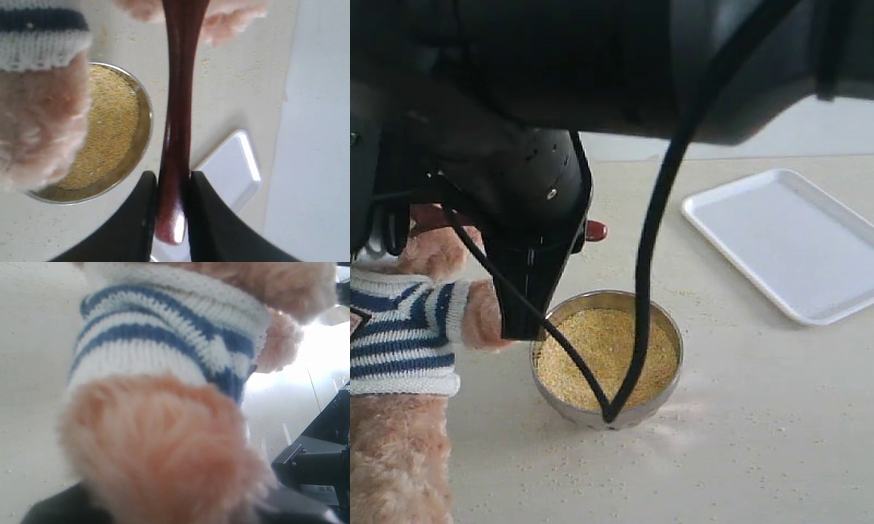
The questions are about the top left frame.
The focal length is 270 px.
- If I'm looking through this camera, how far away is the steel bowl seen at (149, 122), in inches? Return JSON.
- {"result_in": 11.4}
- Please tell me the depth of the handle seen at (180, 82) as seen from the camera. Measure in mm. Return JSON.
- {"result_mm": 99}
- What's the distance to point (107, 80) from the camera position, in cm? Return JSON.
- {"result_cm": 26.6}
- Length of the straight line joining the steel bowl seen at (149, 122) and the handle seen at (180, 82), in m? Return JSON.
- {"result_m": 0.194}
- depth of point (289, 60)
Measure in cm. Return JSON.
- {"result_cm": 52.2}
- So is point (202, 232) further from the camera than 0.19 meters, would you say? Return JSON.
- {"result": false}
